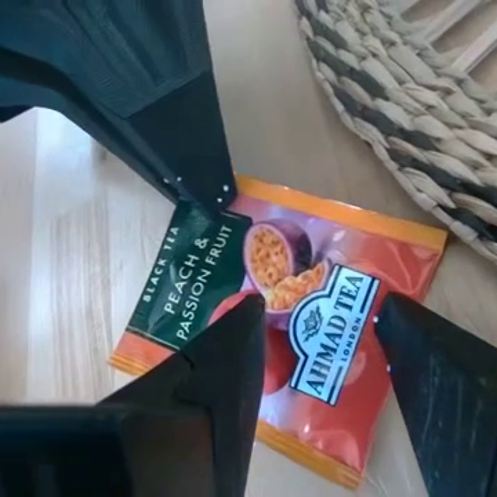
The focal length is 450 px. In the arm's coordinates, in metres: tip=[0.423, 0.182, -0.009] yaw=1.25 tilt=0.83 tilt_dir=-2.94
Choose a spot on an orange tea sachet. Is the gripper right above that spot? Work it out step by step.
Orange tea sachet: at (289, 332)
Where the gripper would land: (342, 328)
Error right in the image ≈ -0.015 m
Error up in the image ≈ 0.000 m
Image right, in the arm's axes = (cos(yaw), sin(yaw)) = (cos(1.25), sin(1.25)) = (0.315, 0.949)
Image up, in the arm's axes = (-sin(yaw), cos(yaw)) = (-0.949, 0.315)
Move = error right * image right + error up * image up = -0.015 * (0.315, 0.949) + 0.000 * (-0.949, 0.315) = (-0.005, -0.014) m
New position = tip + move = (0.423, 0.182) + (-0.005, -0.014) = (0.418, 0.168) m
Distance to move = sqrt((-0.005)^2 + (-0.014)^2) = 0.015 m
Lined up (within 0.02 m)? 0.015 < 0.02, so yes
